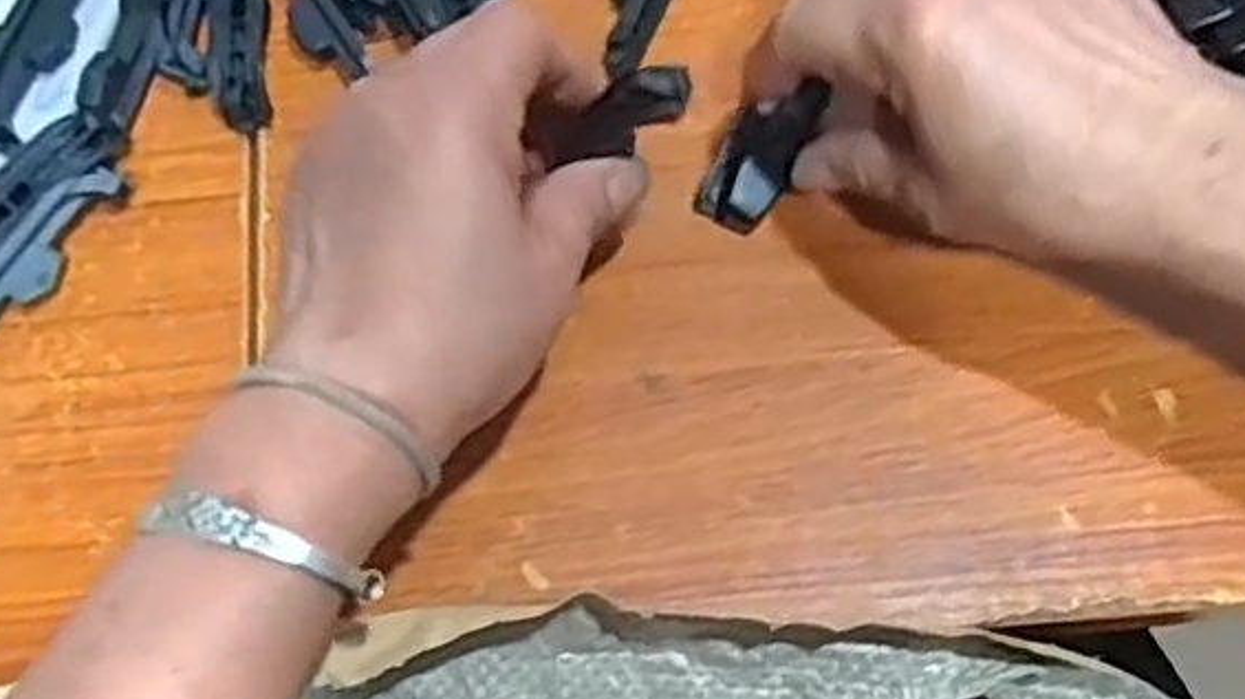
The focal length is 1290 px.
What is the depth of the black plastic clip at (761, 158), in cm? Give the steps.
Edge pixels: (811, 79), (731, 232)
Physical size: about 5.5 cm
Size in pixels = sqrt((811 - 731)^2 + (232 - 79)^2) = 173 px
Depth = focal length * physical size / size in pixels = 1290 * 5.5 / 173 = 41.0 cm
